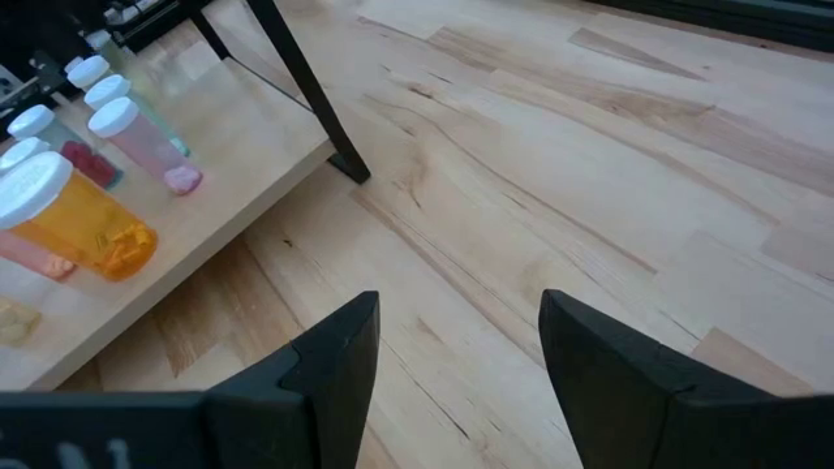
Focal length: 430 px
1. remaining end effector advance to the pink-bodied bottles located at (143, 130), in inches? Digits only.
6.2
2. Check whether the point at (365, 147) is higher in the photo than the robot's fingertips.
yes
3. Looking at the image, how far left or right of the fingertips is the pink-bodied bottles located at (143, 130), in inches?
left 6.8
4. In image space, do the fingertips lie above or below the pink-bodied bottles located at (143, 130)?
below
